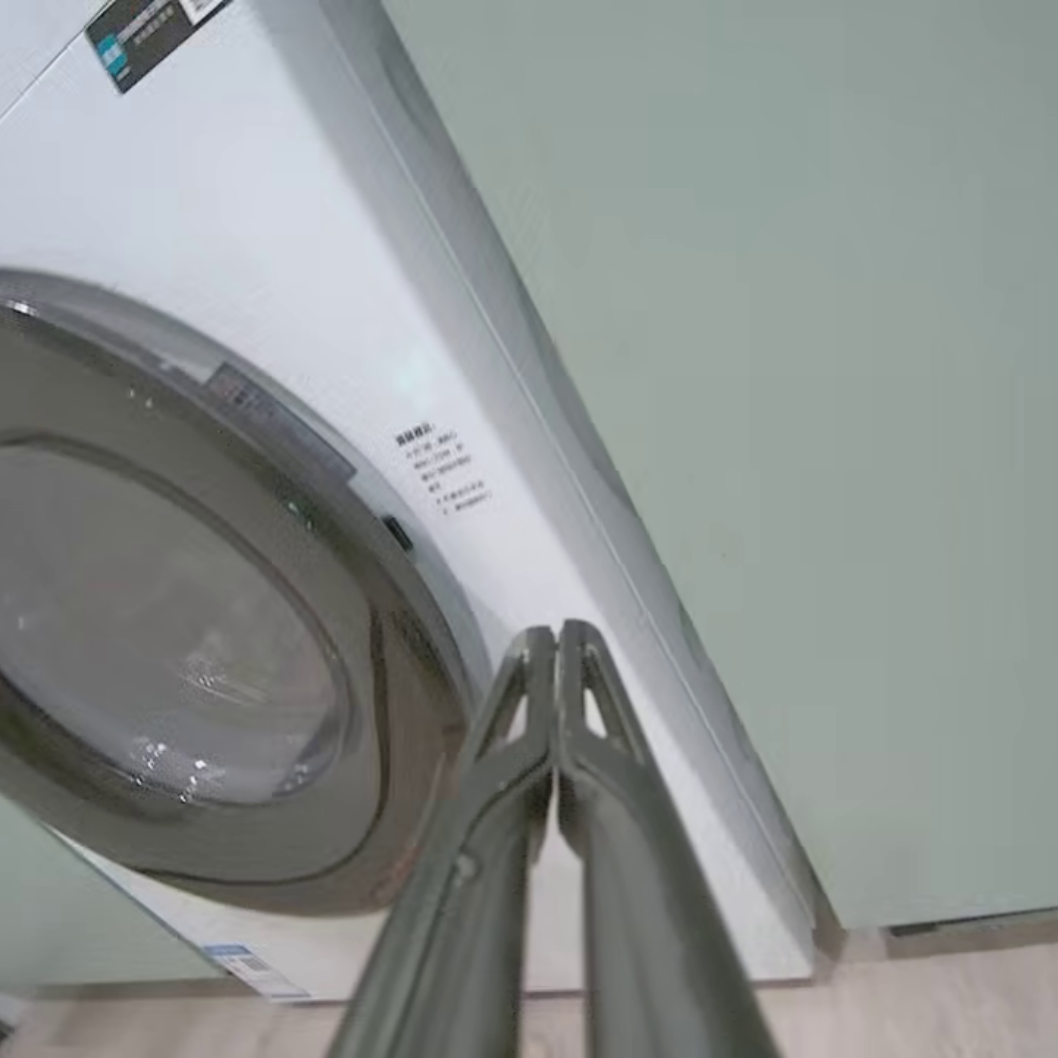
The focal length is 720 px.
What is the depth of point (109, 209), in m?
0.298
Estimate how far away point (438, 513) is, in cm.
35.2
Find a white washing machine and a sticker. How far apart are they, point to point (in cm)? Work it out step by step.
White washing machine: at (93, 384), depth ≈ 31.2 cm
Sticker: at (440, 457), depth ≈ 33.4 cm
Difference in the image plane ≈ 15.3 cm
Depth difference = 33.4 − 31.2 = 2.2 cm
Straight-line distance = √(difference in the image plane² + depth difference²) = √(15.3² + 2.2²) = 15.5 cm
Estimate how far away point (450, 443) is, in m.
0.329
